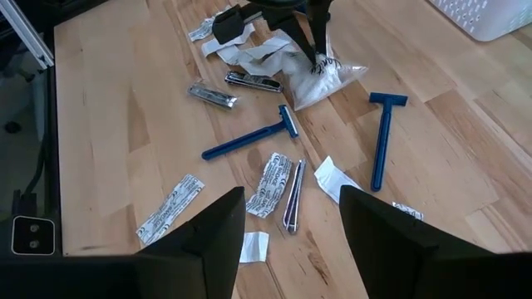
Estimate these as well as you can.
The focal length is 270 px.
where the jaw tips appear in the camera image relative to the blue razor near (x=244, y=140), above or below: below
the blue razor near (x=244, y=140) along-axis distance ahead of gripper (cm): 20.4
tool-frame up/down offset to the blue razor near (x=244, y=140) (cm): 4.6 down
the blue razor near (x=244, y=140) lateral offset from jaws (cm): 4.2 left
